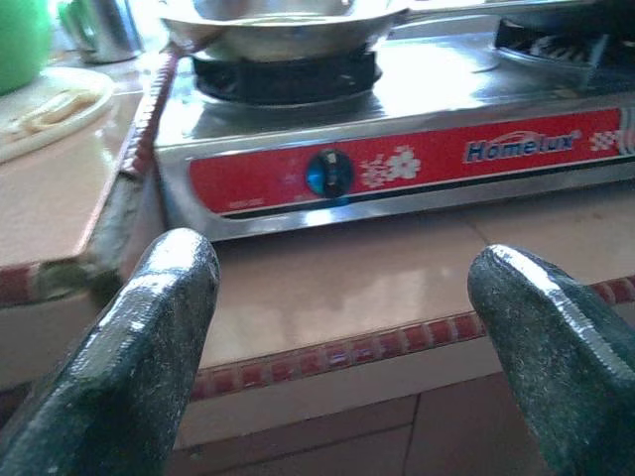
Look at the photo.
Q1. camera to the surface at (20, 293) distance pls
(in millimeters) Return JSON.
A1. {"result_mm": 196}

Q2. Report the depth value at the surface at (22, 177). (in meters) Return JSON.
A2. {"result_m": 0.286}

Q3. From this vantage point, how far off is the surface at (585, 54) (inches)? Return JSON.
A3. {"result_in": 17.2}

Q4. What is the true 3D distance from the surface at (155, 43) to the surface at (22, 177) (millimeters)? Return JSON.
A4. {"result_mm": 419}

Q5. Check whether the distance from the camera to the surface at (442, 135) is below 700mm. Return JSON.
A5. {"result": true}

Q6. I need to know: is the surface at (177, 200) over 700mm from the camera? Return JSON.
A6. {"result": false}

